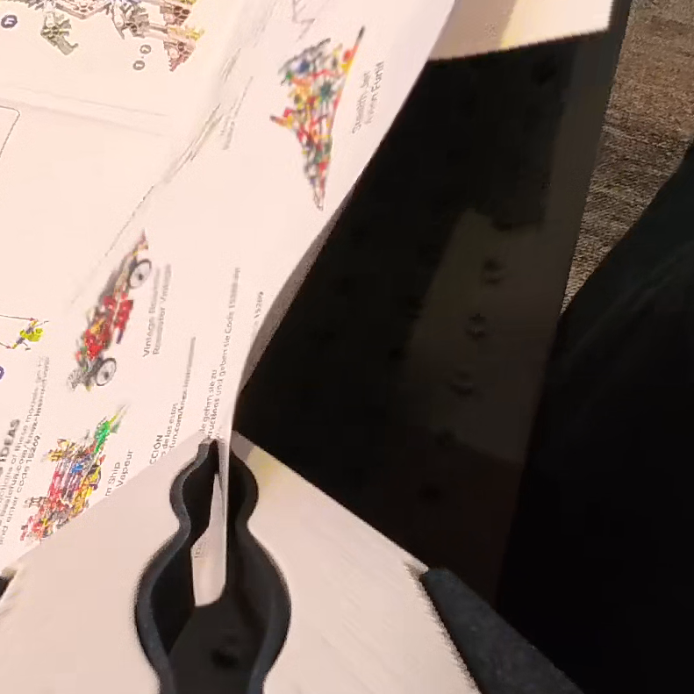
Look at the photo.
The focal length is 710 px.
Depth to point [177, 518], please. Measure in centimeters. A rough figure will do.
10 centimeters.

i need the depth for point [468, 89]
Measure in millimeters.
303 millimeters.

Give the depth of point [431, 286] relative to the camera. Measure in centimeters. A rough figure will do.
26 centimeters.

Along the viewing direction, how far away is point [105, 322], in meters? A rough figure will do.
0.24 meters.

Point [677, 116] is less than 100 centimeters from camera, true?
No.

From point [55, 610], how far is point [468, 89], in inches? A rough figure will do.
10 inches.

